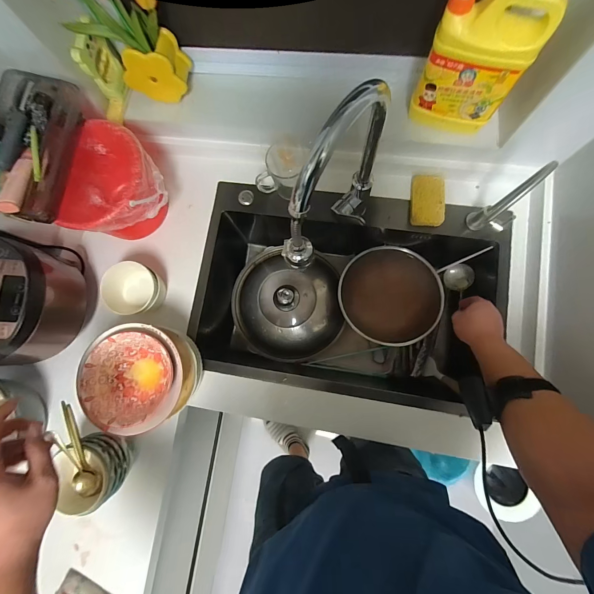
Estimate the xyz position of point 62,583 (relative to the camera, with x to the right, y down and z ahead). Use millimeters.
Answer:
(-479, 583, 603)

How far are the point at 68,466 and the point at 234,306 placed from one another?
484 millimetres

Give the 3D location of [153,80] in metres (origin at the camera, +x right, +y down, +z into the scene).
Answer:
(-0.293, -0.441, 0.604)

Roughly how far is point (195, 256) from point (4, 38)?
50.9 cm

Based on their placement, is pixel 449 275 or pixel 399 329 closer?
pixel 449 275

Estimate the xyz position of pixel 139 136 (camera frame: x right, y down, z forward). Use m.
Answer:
(-0.363, -0.370, 0.682)

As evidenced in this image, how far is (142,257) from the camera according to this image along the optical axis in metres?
0.70

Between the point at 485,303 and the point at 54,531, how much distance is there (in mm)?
959

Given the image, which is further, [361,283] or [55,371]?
[361,283]

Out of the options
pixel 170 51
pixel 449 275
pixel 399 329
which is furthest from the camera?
pixel 399 329

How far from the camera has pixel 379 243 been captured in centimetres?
77.8

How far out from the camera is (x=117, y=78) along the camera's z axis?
2.070ft

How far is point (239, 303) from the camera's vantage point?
850mm

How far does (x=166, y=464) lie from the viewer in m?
0.65

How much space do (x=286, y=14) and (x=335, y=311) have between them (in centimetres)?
63.9

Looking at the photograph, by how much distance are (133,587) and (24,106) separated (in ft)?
3.06

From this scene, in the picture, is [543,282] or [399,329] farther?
[399,329]

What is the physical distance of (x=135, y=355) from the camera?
1.947 ft

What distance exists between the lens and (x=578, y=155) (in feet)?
1.86

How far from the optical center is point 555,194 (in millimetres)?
617

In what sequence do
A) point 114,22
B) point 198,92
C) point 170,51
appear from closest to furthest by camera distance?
point 114,22 → point 170,51 → point 198,92

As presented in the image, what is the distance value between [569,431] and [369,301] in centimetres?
56.6

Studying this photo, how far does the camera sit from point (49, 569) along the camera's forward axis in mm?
592
